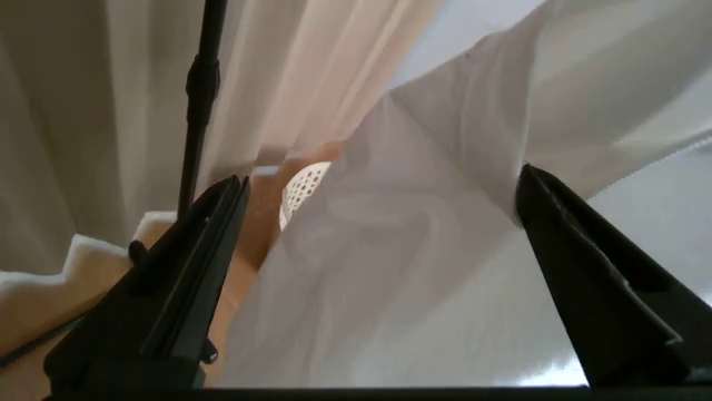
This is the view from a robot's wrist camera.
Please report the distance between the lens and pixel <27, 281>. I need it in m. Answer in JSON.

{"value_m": 0.871}

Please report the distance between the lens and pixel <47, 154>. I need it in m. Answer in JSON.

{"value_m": 0.651}

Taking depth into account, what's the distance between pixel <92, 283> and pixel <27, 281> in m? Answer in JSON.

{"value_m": 0.134}

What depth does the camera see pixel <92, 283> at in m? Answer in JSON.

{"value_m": 0.925}

